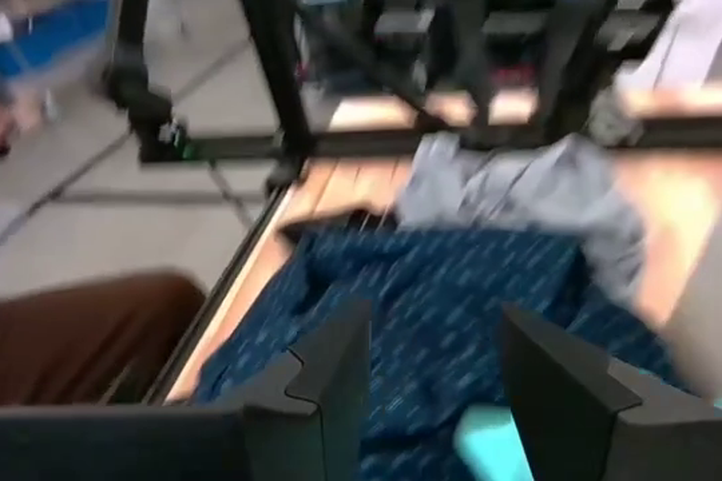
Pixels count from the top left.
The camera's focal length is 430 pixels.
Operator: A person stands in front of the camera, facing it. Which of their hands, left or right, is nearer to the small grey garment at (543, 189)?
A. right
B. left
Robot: B
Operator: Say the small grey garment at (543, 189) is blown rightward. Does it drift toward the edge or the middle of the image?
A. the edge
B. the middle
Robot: A
